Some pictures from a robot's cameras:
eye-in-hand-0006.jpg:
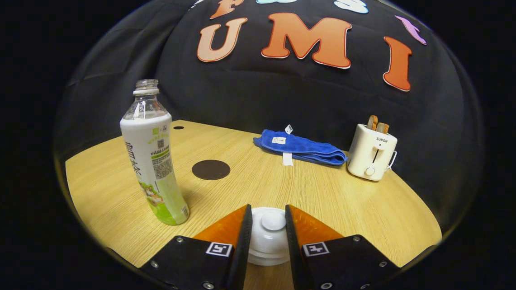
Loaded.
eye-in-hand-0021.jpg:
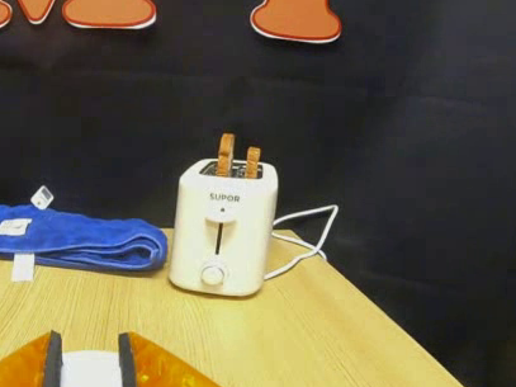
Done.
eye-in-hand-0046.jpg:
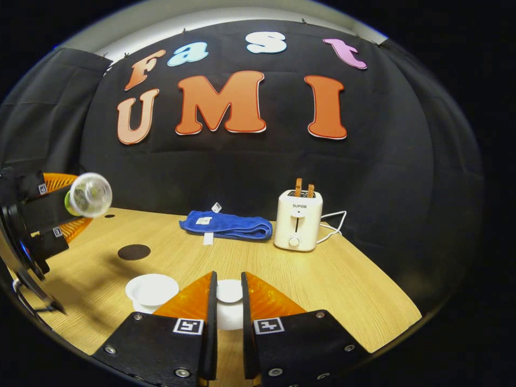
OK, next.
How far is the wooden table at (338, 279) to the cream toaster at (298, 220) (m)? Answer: About 0.190 metres, straight-line.
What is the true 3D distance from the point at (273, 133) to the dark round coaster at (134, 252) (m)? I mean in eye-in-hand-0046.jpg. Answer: I'd say 0.592 metres.
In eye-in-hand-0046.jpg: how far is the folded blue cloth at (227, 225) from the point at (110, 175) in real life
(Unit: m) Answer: They're about 0.690 metres apart.
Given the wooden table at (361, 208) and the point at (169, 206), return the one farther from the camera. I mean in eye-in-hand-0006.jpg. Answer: Farther: the wooden table at (361, 208)
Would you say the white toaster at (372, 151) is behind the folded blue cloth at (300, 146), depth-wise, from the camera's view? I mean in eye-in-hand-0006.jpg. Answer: no
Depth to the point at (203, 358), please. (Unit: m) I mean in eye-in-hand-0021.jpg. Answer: The point at (203, 358) sits about 0.351 metres away.
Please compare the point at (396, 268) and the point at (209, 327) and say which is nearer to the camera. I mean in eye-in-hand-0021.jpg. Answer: I'd say the point at (209, 327).
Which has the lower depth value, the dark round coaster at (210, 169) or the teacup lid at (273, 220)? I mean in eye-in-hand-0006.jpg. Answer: the teacup lid
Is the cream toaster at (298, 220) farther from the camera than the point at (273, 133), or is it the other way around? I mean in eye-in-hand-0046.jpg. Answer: It would be the point at (273, 133).
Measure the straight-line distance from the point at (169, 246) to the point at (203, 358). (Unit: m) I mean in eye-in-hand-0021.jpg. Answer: Best guess: 0.276 metres.
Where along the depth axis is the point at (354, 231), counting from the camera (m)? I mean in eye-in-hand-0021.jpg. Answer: About 0.697 metres from the camera.
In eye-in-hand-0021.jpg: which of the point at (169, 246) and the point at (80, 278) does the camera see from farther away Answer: The point at (169, 246).
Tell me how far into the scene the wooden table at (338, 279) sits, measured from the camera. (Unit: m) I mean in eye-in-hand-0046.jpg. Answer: Maybe 0.287 metres.
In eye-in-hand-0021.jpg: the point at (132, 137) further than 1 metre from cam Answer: no
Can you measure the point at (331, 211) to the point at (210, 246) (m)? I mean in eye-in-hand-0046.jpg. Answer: Straight line: 0.437 metres.
